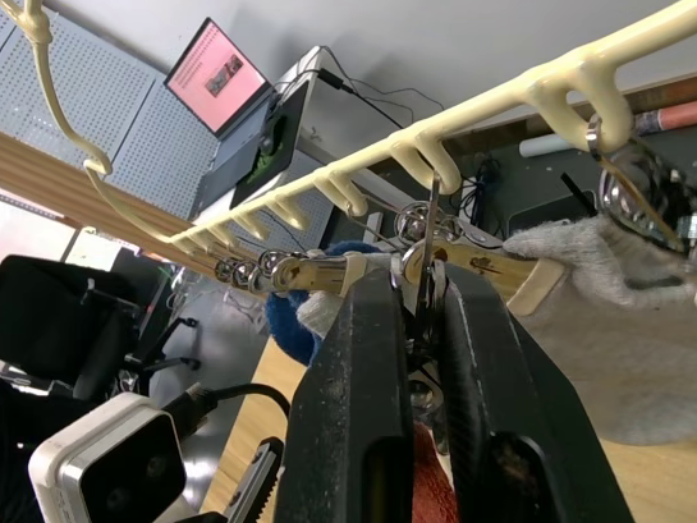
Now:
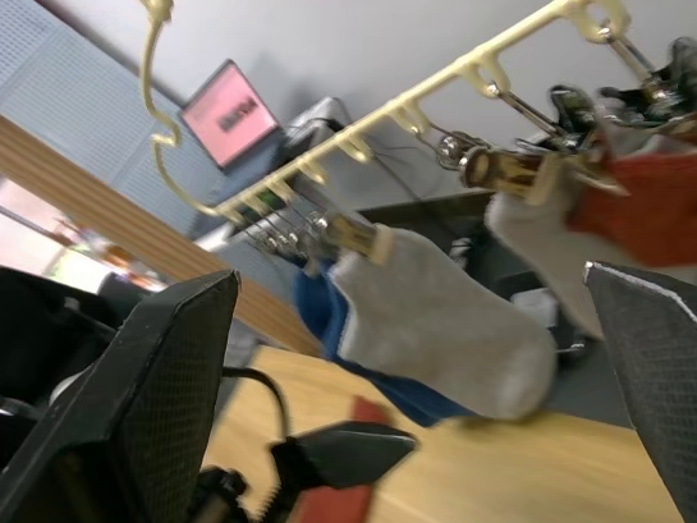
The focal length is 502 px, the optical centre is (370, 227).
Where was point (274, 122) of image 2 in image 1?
[263, 79]
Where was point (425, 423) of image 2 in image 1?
hidden
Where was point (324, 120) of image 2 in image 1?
[315, 72]
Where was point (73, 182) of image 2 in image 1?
[58, 178]
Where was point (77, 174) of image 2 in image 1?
[61, 169]
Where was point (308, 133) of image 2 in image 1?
[299, 88]
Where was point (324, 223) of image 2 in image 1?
moved
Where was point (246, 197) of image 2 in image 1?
moved
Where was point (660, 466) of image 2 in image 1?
on the gripper
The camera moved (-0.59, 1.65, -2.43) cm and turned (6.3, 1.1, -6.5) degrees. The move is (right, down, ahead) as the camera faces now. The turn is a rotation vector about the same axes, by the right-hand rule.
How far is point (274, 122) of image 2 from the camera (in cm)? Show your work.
Match in image 1: (263, 79)
Lens distortion: small
Without the rotation = (263, 79) rotated by (-6.3, -1.1, 6.5) degrees = (270, 125)
Disparity in x = 270 − 274 = -4 px, too small to triangulate
Depth by eye ≈ 143.8 cm
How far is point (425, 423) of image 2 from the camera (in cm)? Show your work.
Match in image 1: hidden, so can't triangulate
Depth by eye ≈ 34.5 cm
